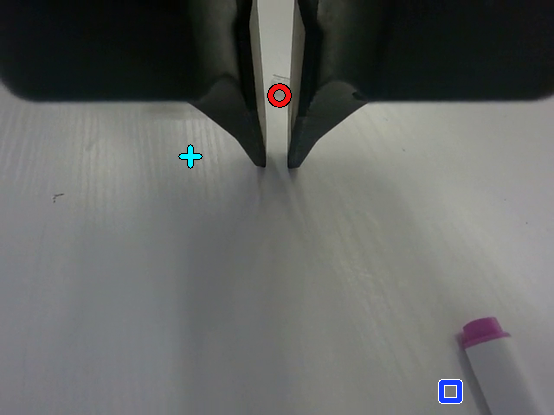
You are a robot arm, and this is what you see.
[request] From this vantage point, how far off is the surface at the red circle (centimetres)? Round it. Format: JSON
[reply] {"result_cm": 18}
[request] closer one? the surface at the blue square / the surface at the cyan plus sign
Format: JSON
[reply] {"result": "surface at the blue square"}
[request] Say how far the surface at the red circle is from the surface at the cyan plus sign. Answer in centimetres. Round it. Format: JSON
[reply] {"result_cm": 6}
